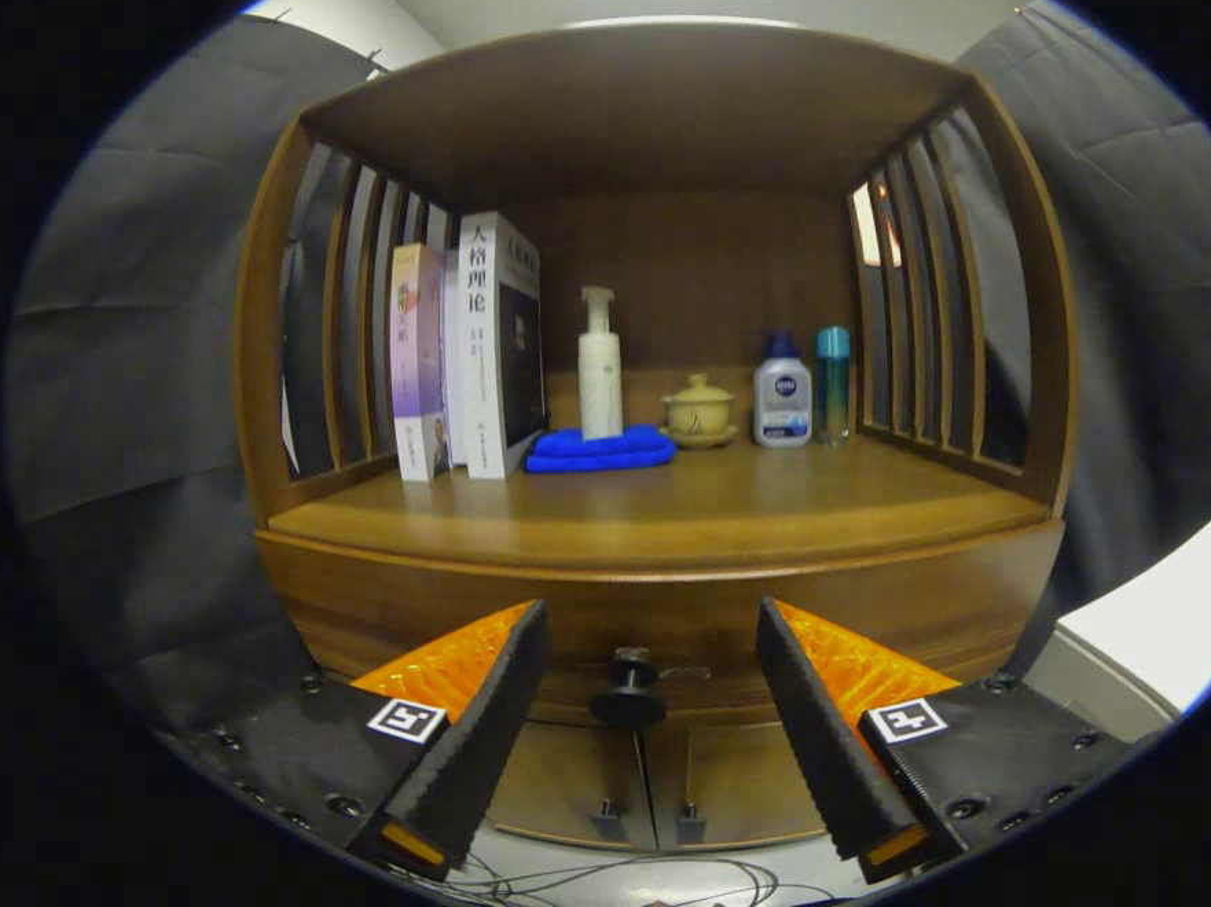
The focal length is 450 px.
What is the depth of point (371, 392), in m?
0.37
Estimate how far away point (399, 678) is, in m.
0.08
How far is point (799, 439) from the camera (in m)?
0.47
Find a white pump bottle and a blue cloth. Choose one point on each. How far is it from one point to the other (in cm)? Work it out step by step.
White pump bottle: at (600, 345), depth ≈ 44.3 cm
Blue cloth: at (562, 455), depth ≈ 39.6 cm
Offset across the image ≈ 12.7 cm
Depth offset = 44.3 − 39.6 = 4.7 cm
Straight-line distance = √(offset across the image² + depth offset²) = √(12.7² + 4.7²) = 13.5 cm
